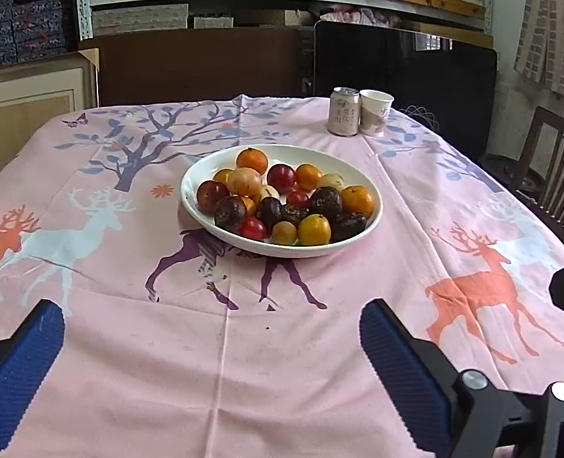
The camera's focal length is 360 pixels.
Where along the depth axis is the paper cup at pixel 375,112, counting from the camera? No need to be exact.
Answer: Approximately 70 cm.
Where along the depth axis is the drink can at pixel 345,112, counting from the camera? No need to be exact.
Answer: Approximately 69 cm.
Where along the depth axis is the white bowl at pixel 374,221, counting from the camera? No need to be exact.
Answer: Approximately 42 cm.
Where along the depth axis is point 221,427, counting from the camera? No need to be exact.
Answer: Approximately 23 cm.
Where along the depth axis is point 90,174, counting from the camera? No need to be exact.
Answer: Approximately 51 cm.
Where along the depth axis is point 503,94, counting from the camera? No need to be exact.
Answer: Approximately 152 cm.
